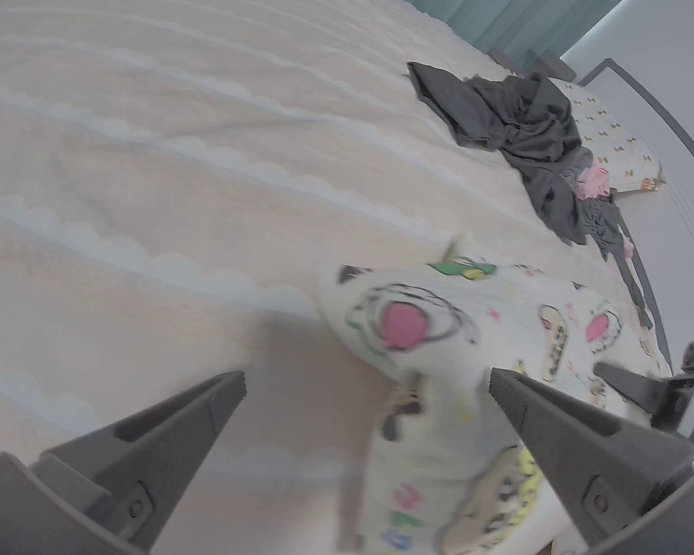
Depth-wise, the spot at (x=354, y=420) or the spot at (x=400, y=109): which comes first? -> spot at (x=354, y=420)
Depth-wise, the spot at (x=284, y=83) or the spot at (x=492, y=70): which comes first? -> spot at (x=284, y=83)
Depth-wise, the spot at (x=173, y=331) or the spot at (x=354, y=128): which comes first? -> spot at (x=173, y=331)
